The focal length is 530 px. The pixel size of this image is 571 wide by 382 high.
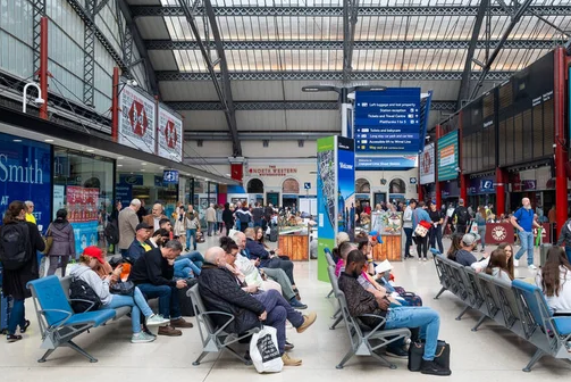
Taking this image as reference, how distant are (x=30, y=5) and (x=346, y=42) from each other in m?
16.4

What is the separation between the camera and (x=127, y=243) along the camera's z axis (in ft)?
33.3

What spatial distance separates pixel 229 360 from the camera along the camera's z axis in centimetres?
524

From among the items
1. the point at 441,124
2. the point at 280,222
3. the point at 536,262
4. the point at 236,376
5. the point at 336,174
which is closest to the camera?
the point at 236,376

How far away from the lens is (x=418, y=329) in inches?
199

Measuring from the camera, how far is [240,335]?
16.2ft

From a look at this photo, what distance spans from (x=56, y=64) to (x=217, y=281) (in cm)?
1802

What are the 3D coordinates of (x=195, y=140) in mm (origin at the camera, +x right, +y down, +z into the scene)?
(-6713, -3791, 39998)

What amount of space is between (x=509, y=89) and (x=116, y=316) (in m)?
18.5

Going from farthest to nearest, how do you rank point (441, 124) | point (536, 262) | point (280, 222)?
1. point (441, 124)
2. point (280, 222)
3. point (536, 262)

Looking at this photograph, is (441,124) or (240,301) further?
(441,124)

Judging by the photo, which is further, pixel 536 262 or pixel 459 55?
pixel 459 55

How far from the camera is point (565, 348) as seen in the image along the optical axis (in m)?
4.62

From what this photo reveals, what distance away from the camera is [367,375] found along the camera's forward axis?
4695 millimetres

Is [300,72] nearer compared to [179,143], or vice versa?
[179,143]

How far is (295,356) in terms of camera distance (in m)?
5.35

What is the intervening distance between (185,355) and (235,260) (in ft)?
4.36

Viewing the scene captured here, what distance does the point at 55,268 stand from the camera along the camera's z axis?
9254 millimetres

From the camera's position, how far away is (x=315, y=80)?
111 ft

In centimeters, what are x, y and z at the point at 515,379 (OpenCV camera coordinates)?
(201, 164, 457)

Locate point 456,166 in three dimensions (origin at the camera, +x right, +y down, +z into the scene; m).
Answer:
(9.13, -1.30, 27.91)

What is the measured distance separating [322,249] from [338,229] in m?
0.50

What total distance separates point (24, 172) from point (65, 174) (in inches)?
62.6
